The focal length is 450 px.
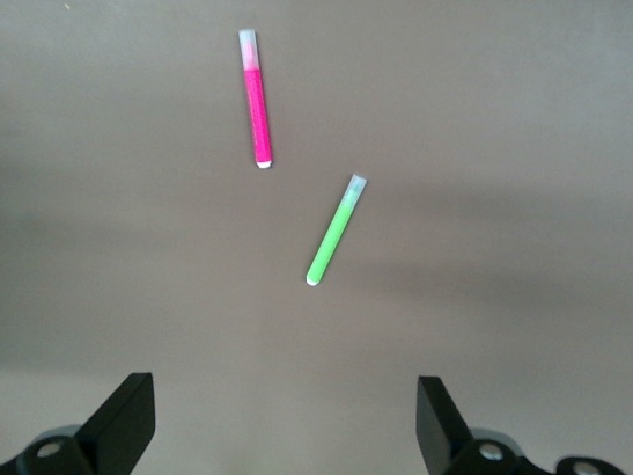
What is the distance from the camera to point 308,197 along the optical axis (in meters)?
0.478

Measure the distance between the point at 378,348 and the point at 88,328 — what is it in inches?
13.57

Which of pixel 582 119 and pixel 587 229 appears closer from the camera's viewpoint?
pixel 582 119

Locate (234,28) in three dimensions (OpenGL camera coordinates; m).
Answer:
(-0.079, 0.201, -0.424)

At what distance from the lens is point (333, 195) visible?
47.7cm

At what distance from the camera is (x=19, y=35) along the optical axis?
0.427m

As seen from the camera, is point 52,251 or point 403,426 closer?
point 52,251

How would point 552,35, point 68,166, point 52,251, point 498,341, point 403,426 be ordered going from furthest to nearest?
point 403,426
point 498,341
point 52,251
point 68,166
point 552,35

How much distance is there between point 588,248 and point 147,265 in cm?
49.4

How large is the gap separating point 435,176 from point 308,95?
0.514ft

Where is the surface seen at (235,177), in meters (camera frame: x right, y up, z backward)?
(-0.085, 0.063, -0.472)

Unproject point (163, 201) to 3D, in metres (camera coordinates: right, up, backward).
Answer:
(-0.164, 0.039, -0.480)

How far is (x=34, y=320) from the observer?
0.528 metres

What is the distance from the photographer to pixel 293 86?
441mm

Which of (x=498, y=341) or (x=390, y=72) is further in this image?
(x=498, y=341)

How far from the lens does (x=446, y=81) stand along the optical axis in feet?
1.437

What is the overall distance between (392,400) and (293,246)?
0.238 metres

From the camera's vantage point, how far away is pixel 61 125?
1.493ft

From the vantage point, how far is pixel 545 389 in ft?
1.824

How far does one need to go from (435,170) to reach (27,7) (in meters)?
0.431

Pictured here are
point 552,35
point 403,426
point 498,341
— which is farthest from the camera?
point 403,426

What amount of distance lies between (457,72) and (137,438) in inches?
16.52

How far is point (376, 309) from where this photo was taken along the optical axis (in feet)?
1.710
